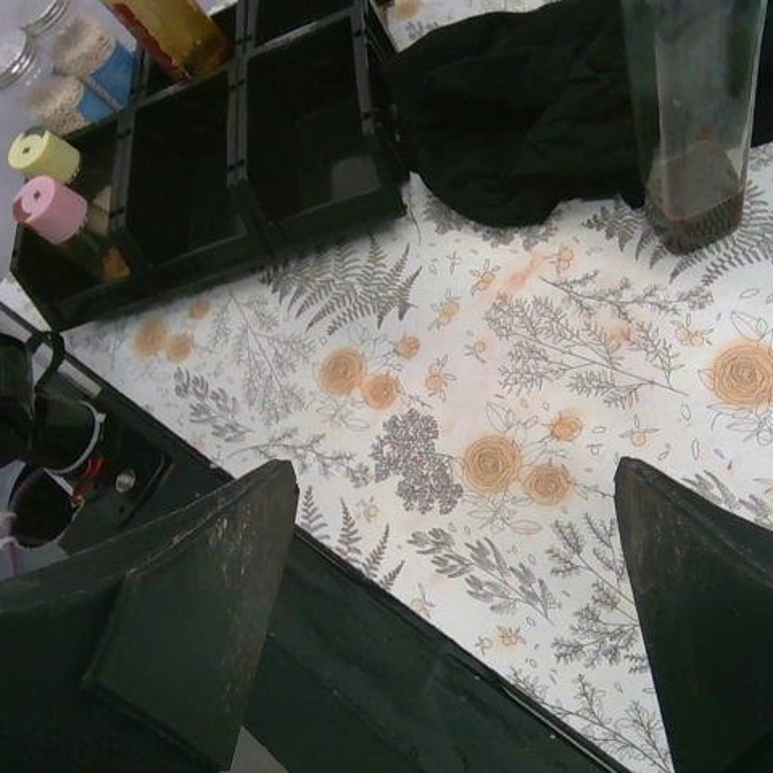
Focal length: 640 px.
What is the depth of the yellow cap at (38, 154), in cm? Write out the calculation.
Real size ≈ 5.9 cm
Edge pixels: (14, 140), (73, 176)
Size in the image = sqrt((73 - 14)^2 + (176 - 140)^2) = 69 px
Distance from the camera = focal length * real size / size in the image = 640 * 5.9 / 69 = 54.7 cm
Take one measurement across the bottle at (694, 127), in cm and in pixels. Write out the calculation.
Real size ≈ 6.1 cm
Edge pixels: (635, 127), (751, 127)
Size in the image = 751 - 635 = 116 px
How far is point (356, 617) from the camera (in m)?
0.420
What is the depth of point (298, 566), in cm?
44.8
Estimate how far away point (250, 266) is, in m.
0.537
